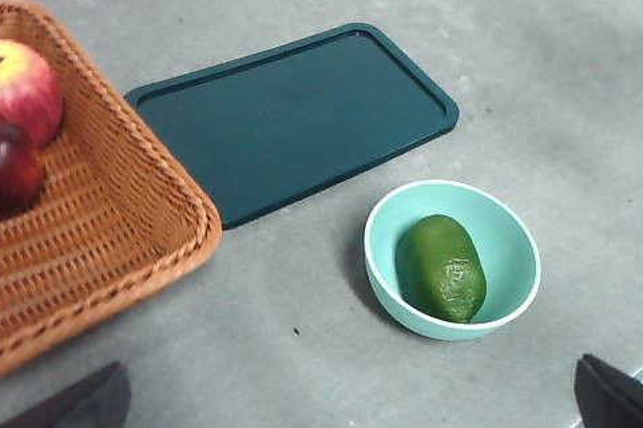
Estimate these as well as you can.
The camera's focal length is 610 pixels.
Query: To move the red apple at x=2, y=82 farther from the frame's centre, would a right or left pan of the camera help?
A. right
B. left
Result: A
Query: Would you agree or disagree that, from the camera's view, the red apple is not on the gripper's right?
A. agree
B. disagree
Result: A
